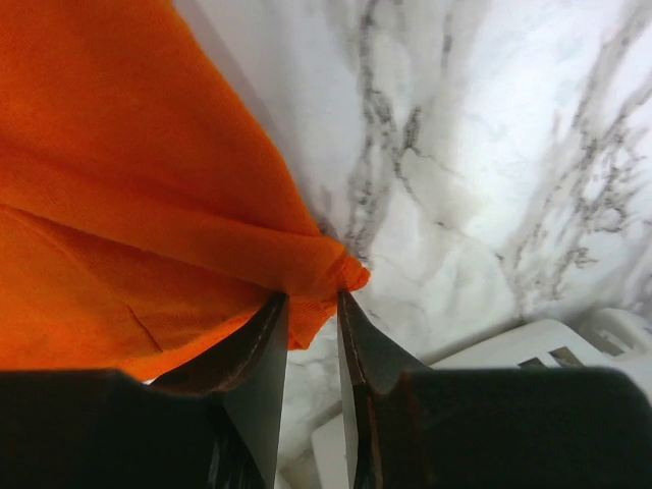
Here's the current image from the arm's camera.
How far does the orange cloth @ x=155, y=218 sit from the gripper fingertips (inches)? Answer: ~2.5in
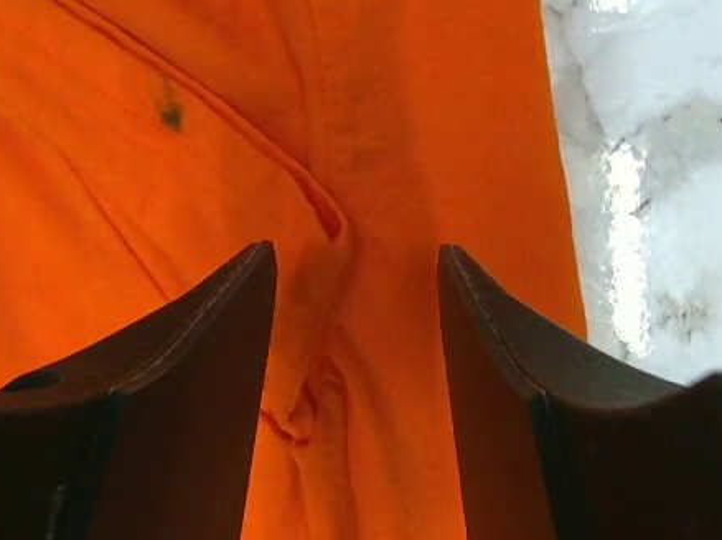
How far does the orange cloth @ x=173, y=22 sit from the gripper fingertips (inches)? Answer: ~3.1in
